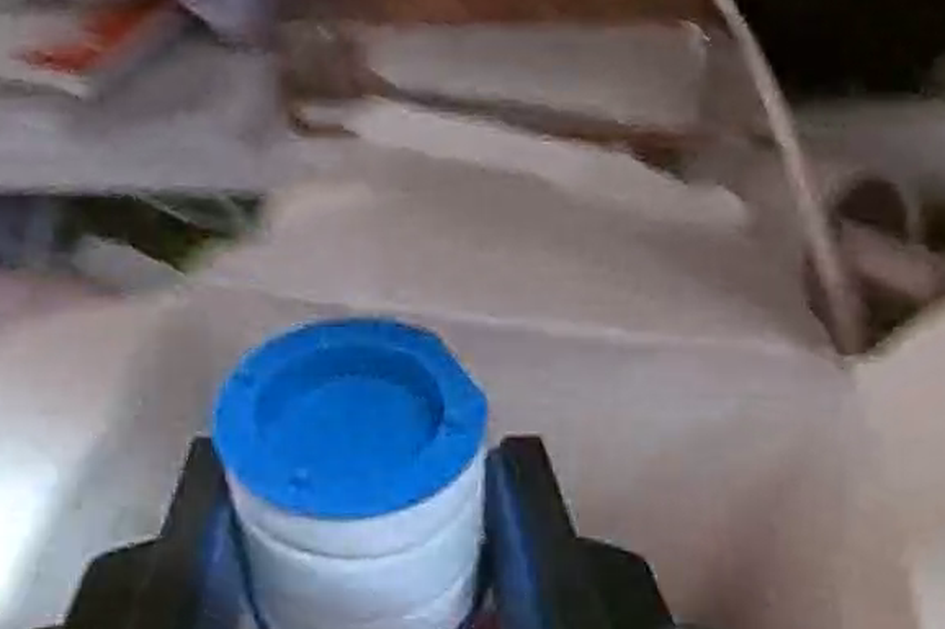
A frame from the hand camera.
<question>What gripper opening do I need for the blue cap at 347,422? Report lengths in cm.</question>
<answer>2.8 cm</answer>
